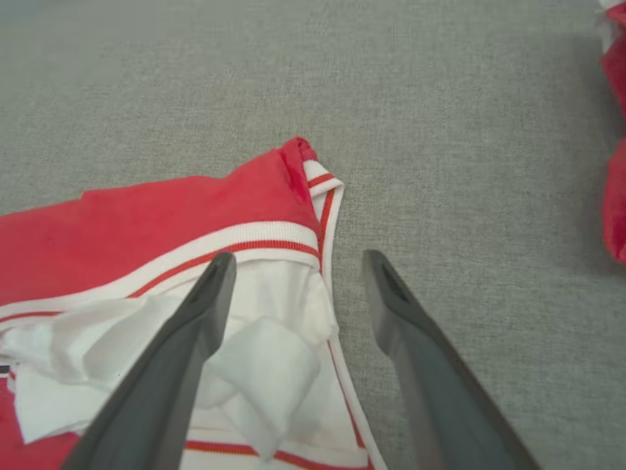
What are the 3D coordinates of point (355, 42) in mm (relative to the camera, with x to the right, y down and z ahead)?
(26, -120, 200)

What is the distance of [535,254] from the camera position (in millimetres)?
141

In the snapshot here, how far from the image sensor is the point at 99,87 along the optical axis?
0.22 meters

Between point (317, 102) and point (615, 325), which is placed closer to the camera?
point (615, 325)

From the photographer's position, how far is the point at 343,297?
14.3 cm

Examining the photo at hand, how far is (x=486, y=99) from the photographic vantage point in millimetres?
172

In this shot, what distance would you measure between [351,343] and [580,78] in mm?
181

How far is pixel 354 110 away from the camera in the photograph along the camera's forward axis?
7.02 inches

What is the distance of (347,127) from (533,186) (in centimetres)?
9.1

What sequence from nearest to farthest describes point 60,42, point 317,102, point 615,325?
point 615,325 → point 317,102 → point 60,42

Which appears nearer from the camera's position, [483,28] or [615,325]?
[615,325]

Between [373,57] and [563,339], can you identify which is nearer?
[563,339]

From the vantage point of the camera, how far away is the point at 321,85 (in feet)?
0.62

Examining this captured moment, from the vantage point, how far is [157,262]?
15.1 centimetres

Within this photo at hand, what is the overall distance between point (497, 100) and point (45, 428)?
0.868 ft

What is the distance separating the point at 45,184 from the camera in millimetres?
191

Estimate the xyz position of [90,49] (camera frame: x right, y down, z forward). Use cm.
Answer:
(-18.2, -15.2, 24.1)

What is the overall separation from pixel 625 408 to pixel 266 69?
235 mm

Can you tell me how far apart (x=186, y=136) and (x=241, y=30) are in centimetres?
9.3

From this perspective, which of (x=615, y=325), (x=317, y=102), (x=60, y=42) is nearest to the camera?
(x=615, y=325)

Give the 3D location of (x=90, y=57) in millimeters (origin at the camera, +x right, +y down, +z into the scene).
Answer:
(-177, -143, 236)

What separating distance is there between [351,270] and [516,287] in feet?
0.22

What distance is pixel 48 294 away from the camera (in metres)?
0.15
